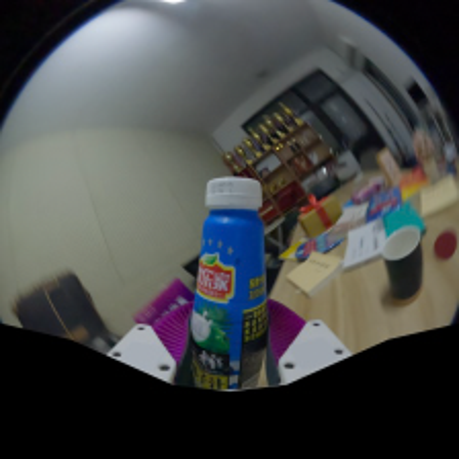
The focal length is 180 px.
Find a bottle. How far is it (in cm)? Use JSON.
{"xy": [228, 322], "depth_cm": 8.8}
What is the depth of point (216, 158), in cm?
328.2
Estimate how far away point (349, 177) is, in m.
2.553
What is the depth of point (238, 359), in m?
0.088
